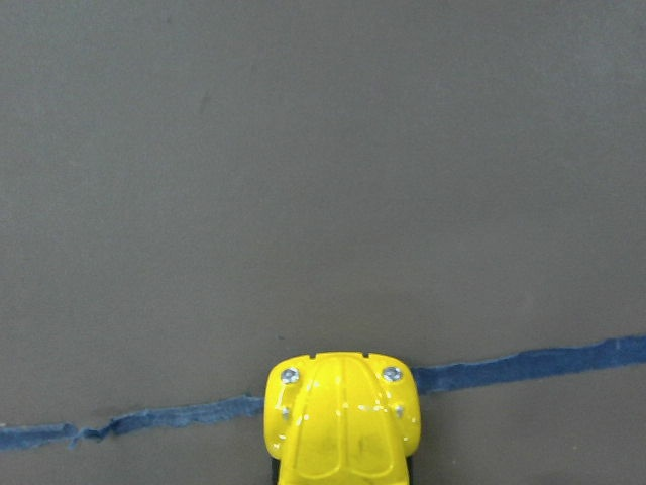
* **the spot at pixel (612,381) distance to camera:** 16 centimetres
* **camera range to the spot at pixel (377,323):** 16 centimetres
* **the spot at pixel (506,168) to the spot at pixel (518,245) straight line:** 3 centimetres
